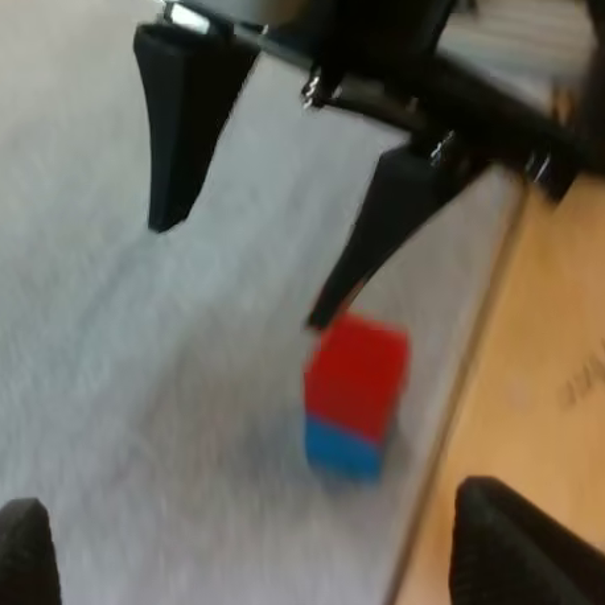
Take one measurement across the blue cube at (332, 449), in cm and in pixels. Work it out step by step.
Real size ≈ 3.8 cm
Endpoints: (306, 439), (379, 469)
Size in the image = √((379 - 306)² + (469 - 439)²) = 79 px
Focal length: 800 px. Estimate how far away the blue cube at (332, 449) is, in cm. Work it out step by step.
Distance from the camera = focal length · real size / size in the image = 800 · 3.8 / 79 = 38.5 cm
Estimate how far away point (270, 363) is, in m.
0.460
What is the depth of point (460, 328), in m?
0.462
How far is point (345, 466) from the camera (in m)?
0.407
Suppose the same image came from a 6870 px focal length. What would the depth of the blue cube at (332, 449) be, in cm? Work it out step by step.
Distance from the camera = focal length · real size / size in the image = 6870 · 3.8 / 79 = 330.5 cm
